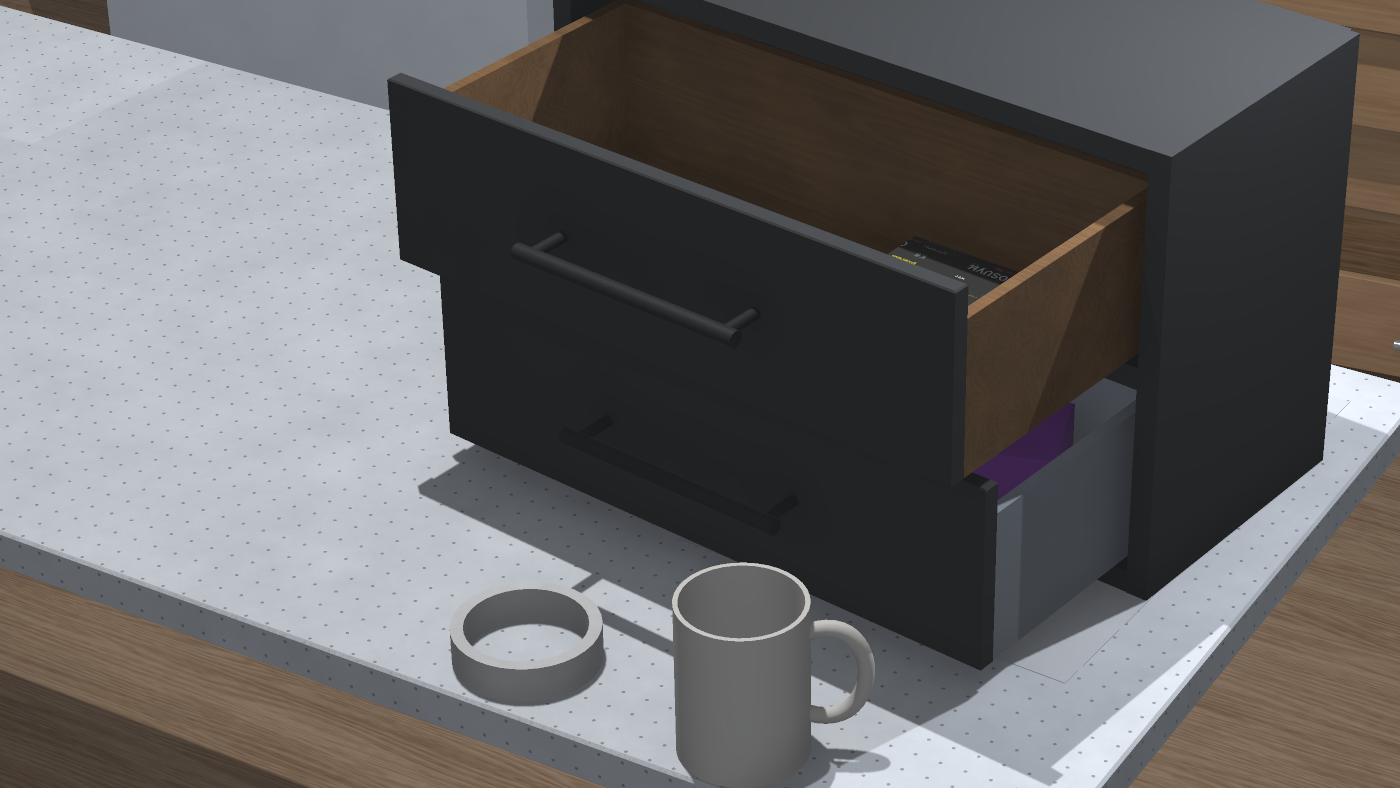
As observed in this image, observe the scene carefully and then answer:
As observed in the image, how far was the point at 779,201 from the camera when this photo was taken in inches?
89.27

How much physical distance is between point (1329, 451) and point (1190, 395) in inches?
8.83

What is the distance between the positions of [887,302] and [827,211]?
0.311m

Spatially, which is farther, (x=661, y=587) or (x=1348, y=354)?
(x=1348, y=354)

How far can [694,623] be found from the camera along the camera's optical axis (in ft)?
6.644

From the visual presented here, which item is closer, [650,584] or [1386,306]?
[650,584]

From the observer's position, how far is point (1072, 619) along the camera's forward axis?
2.145m

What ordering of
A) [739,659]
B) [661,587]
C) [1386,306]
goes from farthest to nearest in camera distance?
1. [1386,306]
2. [661,587]
3. [739,659]

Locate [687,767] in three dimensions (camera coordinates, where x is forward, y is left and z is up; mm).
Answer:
(2021, 7, -215)

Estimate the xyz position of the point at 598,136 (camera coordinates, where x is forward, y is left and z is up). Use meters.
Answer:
(2.315, 0.067, 0.170)

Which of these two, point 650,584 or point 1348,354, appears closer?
point 650,584

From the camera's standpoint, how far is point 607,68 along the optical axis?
2299 mm

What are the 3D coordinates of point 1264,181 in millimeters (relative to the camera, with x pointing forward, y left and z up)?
(2101, -338, 127)

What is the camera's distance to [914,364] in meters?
1.952

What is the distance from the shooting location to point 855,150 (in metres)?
2.210

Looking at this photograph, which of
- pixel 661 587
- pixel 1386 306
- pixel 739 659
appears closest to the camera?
pixel 739 659

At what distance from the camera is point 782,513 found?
2.105 metres

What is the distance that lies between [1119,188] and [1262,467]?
24.8 centimetres

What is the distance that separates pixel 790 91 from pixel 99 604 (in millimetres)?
1673

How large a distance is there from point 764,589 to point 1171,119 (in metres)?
0.362

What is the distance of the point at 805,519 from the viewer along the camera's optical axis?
2.117 m

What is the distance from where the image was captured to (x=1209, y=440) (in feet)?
7.074

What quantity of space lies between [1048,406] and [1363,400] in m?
0.404
